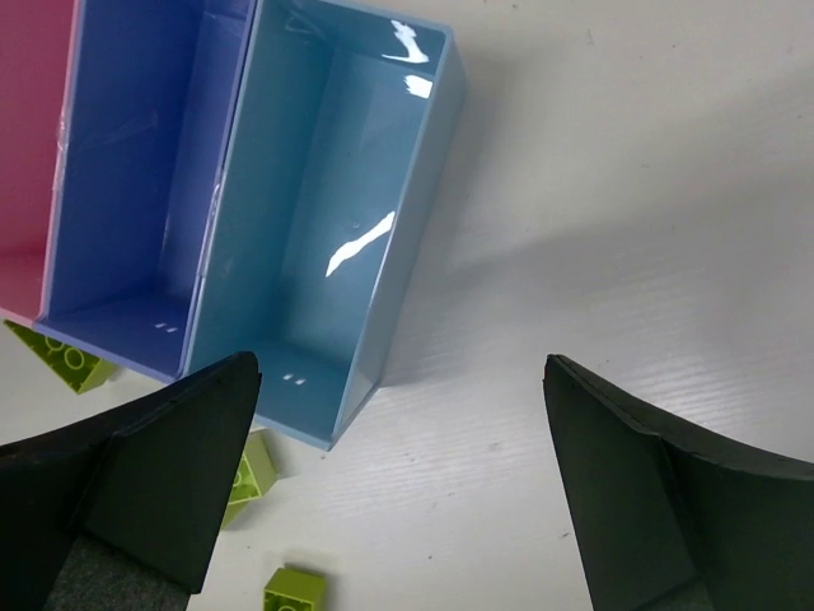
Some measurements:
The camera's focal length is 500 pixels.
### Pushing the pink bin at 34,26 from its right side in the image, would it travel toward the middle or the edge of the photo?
the edge

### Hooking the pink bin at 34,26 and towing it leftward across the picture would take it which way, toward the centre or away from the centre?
away from the centre

